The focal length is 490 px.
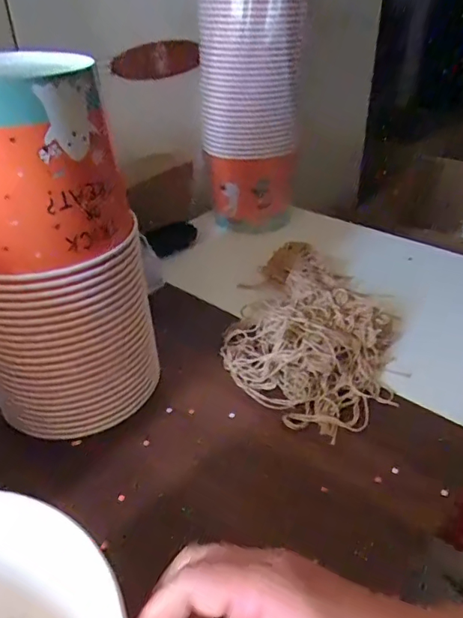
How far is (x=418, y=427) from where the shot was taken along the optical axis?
472mm

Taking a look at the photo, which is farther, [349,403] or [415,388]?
[415,388]

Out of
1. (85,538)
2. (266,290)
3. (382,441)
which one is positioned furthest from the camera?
(266,290)

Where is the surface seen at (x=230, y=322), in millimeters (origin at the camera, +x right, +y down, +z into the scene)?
(-1, 17, 620)

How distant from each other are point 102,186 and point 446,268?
0.61m

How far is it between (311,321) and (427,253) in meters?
0.37

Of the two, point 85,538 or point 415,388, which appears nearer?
point 85,538

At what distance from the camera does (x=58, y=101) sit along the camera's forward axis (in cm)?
32.9

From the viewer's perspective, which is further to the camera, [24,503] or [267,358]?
[267,358]

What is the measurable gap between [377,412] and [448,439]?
0.07 m

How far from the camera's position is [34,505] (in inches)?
9.50

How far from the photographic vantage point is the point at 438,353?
88.3cm

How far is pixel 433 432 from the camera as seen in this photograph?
46.9 centimetres

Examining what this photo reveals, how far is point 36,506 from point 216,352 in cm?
33.2

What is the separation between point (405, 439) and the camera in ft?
1.52

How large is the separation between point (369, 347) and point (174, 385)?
0.22 meters

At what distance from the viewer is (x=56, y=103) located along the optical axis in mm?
328

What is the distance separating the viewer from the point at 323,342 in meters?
0.50

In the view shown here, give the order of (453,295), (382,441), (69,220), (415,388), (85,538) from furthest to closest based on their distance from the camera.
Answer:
(415,388), (453,295), (382,441), (69,220), (85,538)

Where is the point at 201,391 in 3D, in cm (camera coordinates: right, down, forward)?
(-3.1, 8.7, 51.7)

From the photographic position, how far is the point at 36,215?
35.1 cm

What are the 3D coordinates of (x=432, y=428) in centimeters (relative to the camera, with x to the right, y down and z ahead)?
(19.5, 11.6, 47.2)

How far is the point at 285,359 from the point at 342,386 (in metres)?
0.06
